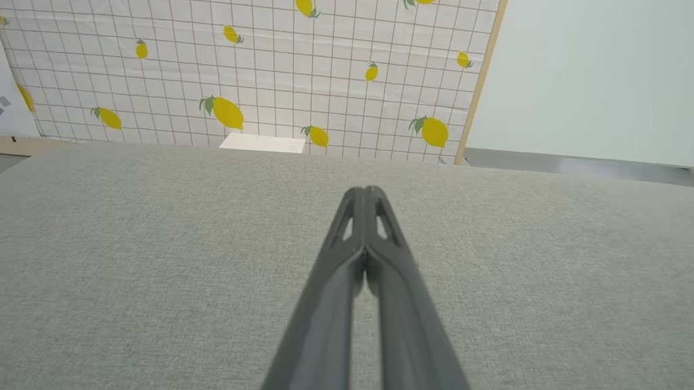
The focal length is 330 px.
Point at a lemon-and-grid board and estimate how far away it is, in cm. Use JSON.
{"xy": [185, 42], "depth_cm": 81.9}
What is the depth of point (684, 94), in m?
1.022
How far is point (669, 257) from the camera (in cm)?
32.0
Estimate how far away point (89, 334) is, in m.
0.204
